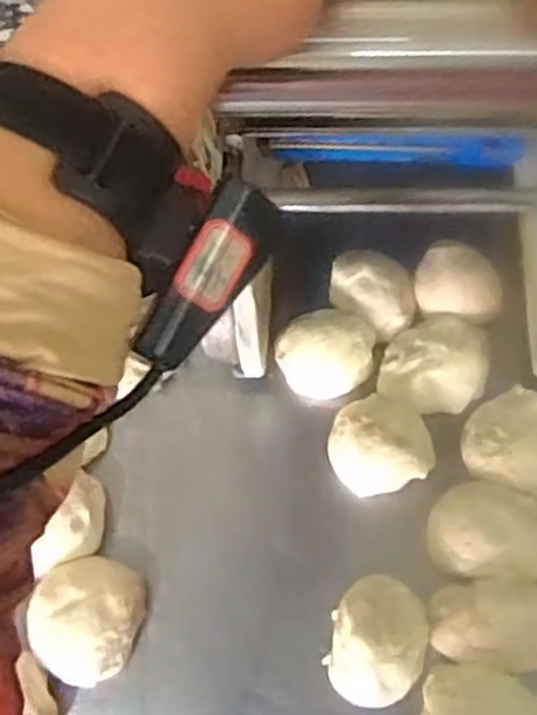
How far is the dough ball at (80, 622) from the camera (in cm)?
55.0
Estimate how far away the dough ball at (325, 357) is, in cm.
62.8
